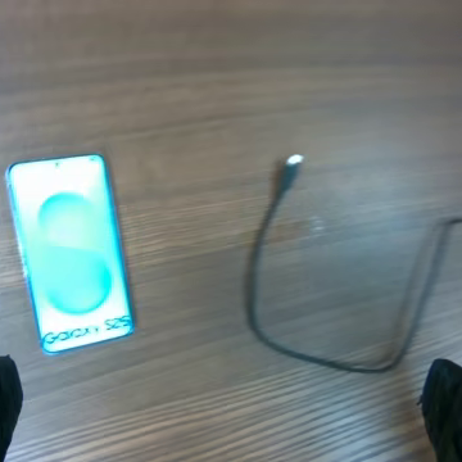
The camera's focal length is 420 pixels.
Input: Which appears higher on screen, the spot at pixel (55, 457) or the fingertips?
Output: The fingertips
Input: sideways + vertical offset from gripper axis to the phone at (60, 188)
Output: Left by 0.13 m and down by 0.04 m
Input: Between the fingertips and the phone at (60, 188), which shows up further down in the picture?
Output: The fingertips
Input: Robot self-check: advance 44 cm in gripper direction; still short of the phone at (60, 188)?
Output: No
